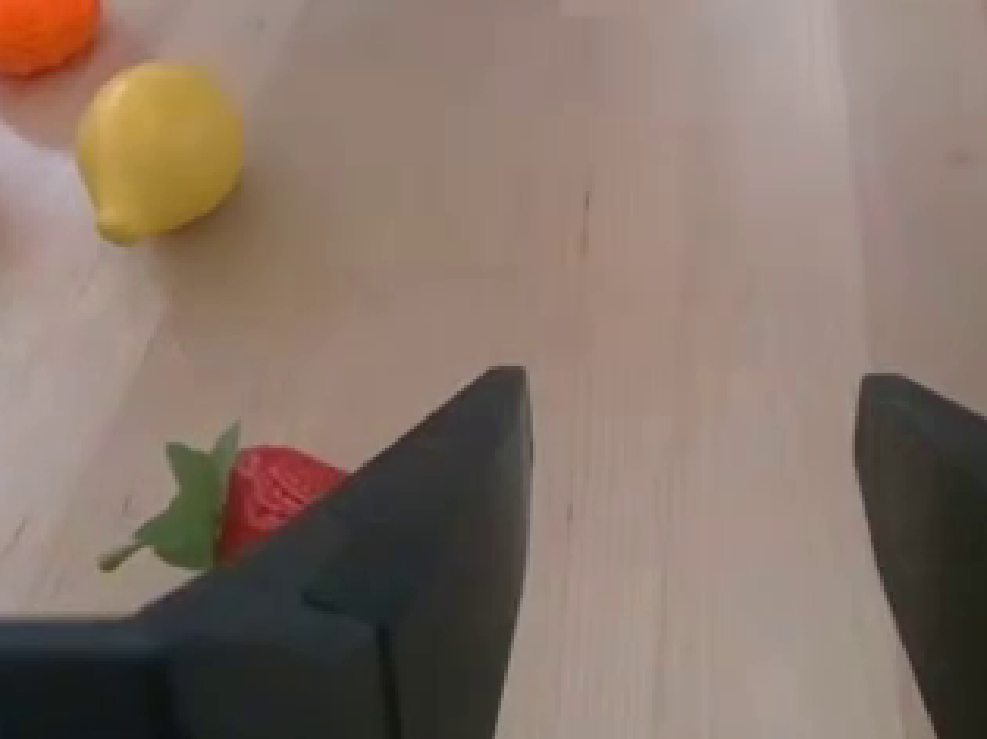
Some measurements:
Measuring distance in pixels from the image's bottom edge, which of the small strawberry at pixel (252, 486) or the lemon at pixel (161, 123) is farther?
The lemon
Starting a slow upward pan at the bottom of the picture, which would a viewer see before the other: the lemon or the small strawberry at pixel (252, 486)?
The small strawberry
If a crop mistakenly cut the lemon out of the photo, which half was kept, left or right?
Right
